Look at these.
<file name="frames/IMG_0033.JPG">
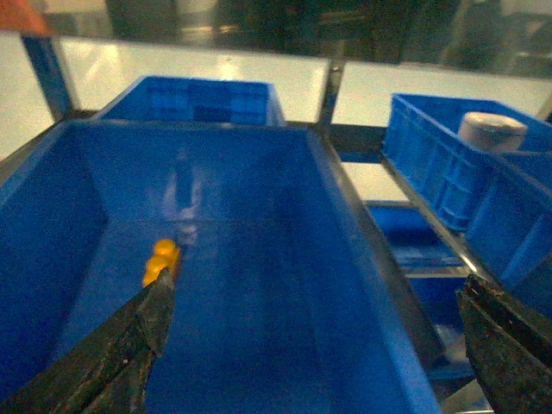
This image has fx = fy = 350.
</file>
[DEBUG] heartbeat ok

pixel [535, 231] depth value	49.4 cm
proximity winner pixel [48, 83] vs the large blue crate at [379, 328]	the large blue crate at [379, 328]
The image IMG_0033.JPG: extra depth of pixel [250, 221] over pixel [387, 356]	36.7 cm
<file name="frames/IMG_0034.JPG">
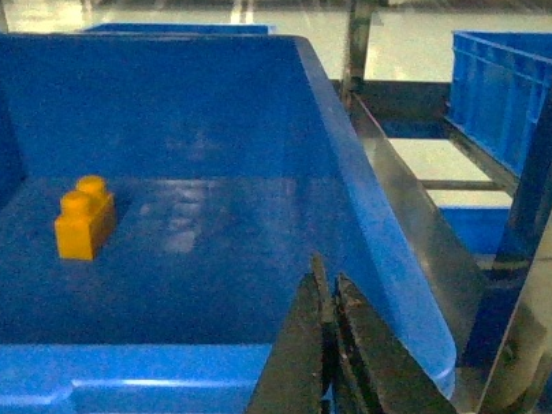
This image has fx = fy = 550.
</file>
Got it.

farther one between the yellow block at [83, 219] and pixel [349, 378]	the yellow block at [83, 219]
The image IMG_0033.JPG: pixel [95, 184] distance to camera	53.9 cm
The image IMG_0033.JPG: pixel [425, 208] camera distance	79.2 cm
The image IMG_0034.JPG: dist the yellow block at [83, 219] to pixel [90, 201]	1.9 cm
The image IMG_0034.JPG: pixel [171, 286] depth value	48.7 cm
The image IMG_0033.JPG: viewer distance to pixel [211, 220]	60.4 cm
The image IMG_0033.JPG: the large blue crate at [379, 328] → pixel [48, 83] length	95.3 cm
